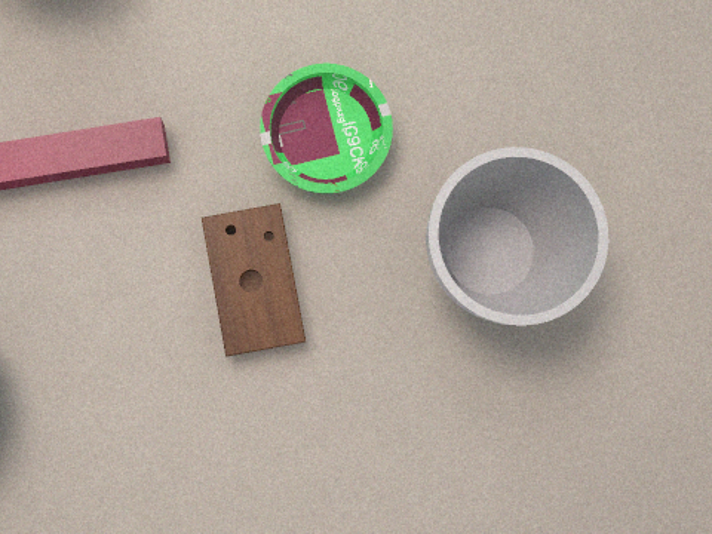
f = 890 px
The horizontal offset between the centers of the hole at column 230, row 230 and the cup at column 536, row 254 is 11.5 cm.
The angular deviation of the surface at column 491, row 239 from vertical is 90 deg.
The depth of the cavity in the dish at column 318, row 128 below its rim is 1.0 cm.
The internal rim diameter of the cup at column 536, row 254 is 6.2 cm.
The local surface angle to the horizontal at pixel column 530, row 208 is 70 deg.
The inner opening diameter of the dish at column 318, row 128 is 5.0 cm.
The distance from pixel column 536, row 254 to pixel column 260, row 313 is 12.5 cm.
